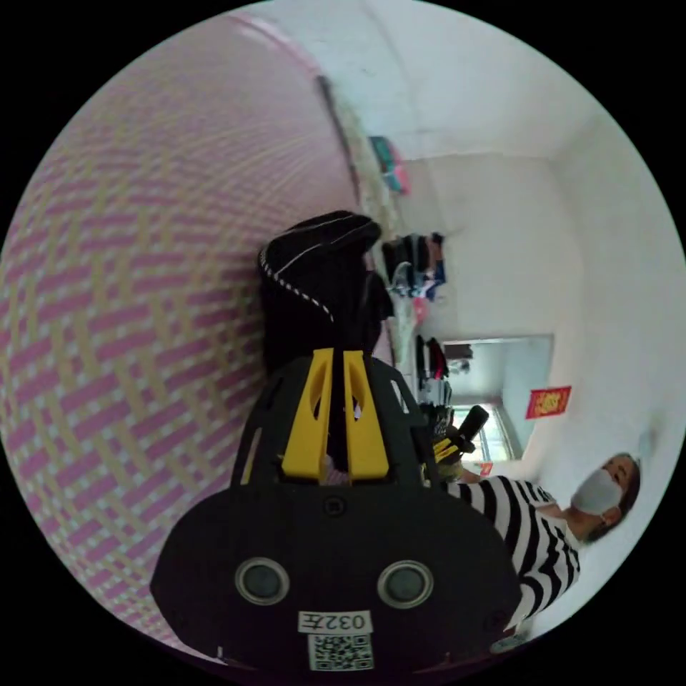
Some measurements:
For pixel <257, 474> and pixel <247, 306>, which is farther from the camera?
pixel <247, 306>

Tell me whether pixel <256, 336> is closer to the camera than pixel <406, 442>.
no

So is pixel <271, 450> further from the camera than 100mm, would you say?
no

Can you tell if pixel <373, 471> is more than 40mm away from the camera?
yes

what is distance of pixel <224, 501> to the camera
43mm

